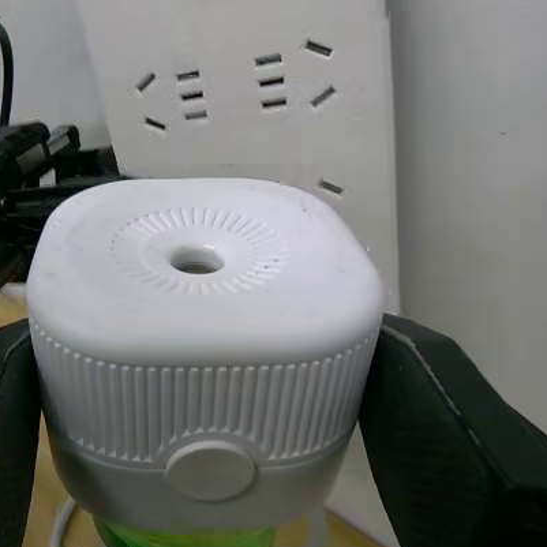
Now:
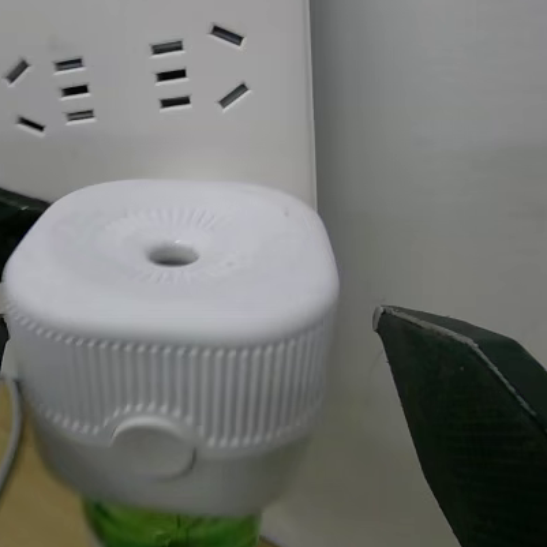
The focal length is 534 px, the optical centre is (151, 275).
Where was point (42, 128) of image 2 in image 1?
[164, 127]
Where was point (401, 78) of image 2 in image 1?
[482, 71]
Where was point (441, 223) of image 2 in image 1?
[522, 204]
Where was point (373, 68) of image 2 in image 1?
[455, 63]
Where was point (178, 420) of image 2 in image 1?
moved
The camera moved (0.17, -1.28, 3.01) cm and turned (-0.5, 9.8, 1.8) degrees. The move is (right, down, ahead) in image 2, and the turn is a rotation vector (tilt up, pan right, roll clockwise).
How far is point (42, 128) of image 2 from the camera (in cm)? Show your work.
Same point in image 1: (164, 127)
Lens distortion: small
Without the rotation = (164, 127) rotated by (0.5, -9.8, -1.8) degrees = (67, 121)
Parallax in x = 67 - 42 = 25 px
Pixels from centre = 67 - 151 = -84 px
Depth = (focal length * move right - pixels from centre * move ahead) / parallax = (534 * 0.17 - (-84) * 3.01) / 25 = (90.78 - (-252.84)) / 25 = 343.62 / 25 = 13.7 cm
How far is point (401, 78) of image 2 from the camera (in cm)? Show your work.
Same point in image 1: (482, 71)
Lens distortion: too large to triangulate
Depth by eye ~ 14.8 cm
